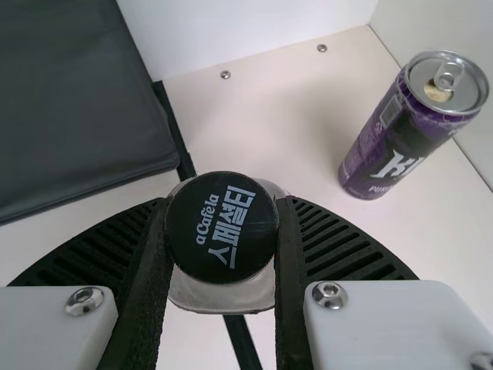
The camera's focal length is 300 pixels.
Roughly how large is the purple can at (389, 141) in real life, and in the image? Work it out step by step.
Real span ≈ 15.7 cm
Edge pixels: (343, 188), (470, 61)
Apparent span = √((470 − 343)² + (188 − 61)²) = 180 px
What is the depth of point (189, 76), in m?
0.39
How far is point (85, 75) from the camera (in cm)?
20.0
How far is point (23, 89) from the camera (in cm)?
19.2
